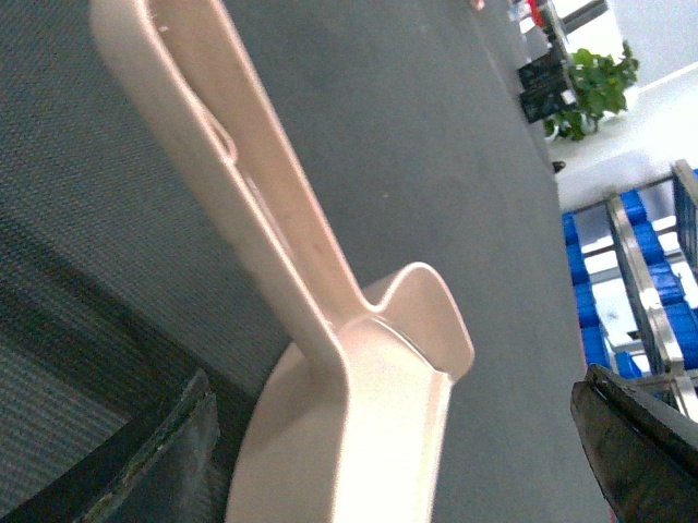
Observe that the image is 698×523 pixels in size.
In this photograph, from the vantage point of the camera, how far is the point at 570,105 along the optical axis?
1.248 metres

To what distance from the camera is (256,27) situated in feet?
0.955

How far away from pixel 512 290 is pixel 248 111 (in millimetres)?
532

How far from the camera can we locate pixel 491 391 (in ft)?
1.388

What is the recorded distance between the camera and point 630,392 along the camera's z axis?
0.286 ft

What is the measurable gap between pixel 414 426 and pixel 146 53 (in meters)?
0.257

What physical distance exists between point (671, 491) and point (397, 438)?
0.206 metres

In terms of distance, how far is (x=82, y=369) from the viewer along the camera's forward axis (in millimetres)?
143

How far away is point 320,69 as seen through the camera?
348 millimetres

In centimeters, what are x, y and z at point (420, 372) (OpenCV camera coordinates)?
(4.3, 7.2, 31.0)

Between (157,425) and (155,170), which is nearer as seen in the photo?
(157,425)

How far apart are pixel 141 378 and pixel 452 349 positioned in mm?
218

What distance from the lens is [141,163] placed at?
7.23 inches

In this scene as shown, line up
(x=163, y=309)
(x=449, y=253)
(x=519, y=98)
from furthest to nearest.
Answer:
(x=519, y=98) > (x=449, y=253) > (x=163, y=309)

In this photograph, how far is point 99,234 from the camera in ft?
0.527

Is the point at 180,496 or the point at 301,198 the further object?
the point at 301,198

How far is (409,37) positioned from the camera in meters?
0.587

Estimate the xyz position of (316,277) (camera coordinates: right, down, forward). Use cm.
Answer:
(-1.5, 0.3, 15.9)

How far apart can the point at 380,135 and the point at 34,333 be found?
325 millimetres

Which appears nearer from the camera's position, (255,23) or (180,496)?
(180,496)

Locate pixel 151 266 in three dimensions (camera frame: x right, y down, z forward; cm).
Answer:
(-8.3, -0.1, 17.3)

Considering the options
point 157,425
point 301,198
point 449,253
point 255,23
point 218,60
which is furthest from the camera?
point 449,253

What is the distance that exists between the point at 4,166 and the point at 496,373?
1.397 feet
